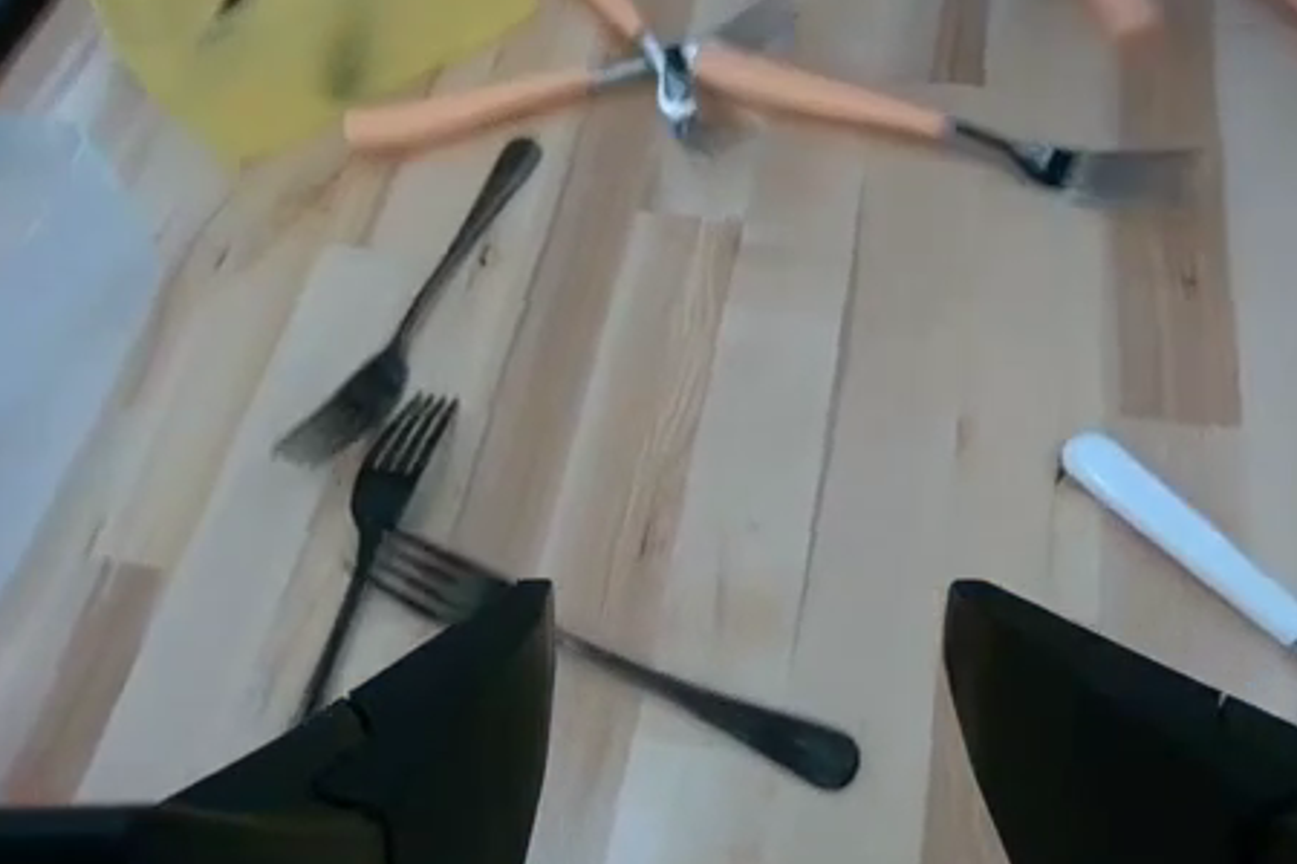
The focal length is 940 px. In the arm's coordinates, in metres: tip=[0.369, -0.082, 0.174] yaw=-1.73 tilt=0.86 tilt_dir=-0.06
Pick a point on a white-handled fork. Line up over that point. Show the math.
White-handled fork: pixel (1249, 596)
Going straight down, the gripper lands at: (776, 833)
Error right in the picture ≈ 0.144 m
Error up in the picture ≈ 0.062 m
Picture right, in the arm's axes = (cos(yaw), sin(yaw)) = (cos(-1.73), sin(-1.73)) = (-0.159, -0.987)
Picture up, in the arm's axes = (-sin(yaw), cos(yaw)) = (0.987, -0.159)
Move = error right × picture right + error up × picture up = 0.144 × (-0.159, -0.987) + 0.062 × (0.987, -0.159) = (0.038, -0.152) m
New position = tip + move = (0.369, -0.082) + (0.038, -0.152) = (0.407, -0.234) m
Distance to move = √(0.038² + (-0.152)²) = 0.157 m
Lined up to begin with (within 0.02 m)? 0.157 ≥ 0.02, so no
